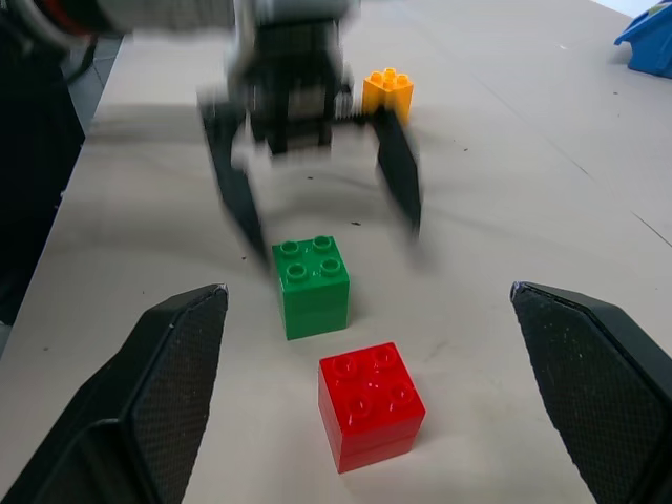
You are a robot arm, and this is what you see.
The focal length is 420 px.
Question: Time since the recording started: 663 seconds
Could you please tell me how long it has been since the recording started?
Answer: 663 seconds

Question: please estimate depth for pixel (565, 332)
Report lengths in centimetres.
Answer: ~8.0 cm

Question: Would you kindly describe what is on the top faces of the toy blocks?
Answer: Raised round studs

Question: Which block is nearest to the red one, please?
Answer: The green block is nearest to the red block.

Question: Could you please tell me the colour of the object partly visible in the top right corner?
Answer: The object in the top right corner is blue.

